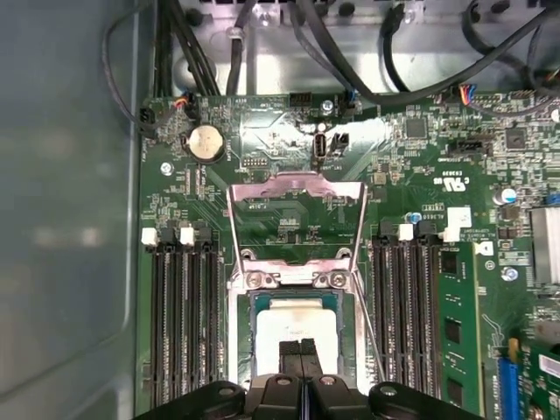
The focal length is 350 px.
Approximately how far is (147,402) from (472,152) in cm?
23.2

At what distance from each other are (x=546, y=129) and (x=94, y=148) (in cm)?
24.7

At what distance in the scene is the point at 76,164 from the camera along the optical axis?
0.482ft

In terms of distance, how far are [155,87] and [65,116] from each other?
92 mm

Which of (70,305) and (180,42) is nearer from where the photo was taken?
(70,305)

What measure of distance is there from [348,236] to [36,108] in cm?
15.6

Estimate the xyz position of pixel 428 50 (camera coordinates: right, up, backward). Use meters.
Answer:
(0.096, 0.105, -0.221)

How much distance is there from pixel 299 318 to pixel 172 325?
7.1 cm

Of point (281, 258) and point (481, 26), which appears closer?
point (281, 258)

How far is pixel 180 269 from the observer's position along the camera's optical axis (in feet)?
0.638

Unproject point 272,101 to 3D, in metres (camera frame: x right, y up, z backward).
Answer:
(-0.003, 0.067, -0.207)

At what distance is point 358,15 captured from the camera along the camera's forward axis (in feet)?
0.735

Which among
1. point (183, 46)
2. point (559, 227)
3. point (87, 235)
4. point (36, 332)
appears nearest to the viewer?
point (36, 332)

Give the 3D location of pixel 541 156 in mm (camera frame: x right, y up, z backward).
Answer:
(153, 34, -200)

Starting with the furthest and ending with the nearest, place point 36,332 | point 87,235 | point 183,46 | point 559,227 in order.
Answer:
point 183,46, point 559,227, point 87,235, point 36,332

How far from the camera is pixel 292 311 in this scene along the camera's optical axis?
0.187m

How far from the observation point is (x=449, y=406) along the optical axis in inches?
3.70

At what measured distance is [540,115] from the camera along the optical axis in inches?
7.95

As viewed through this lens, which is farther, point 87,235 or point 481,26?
point 481,26

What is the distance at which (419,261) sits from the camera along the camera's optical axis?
0.627 ft

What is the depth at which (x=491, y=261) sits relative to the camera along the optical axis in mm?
195

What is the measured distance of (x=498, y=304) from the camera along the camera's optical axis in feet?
0.633

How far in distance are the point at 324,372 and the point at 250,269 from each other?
6.6 cm
